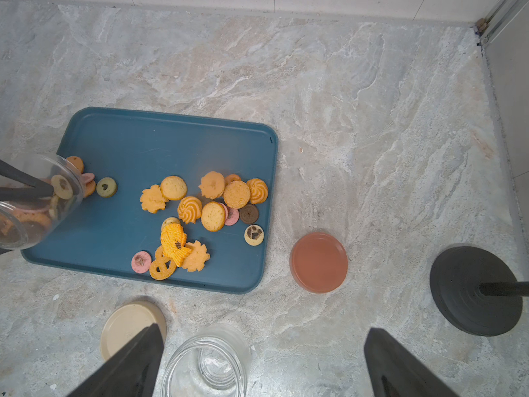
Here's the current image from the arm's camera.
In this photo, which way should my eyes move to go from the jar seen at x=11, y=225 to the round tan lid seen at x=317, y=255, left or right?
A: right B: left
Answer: A: right
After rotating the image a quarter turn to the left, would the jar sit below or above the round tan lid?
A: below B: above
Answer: A: below
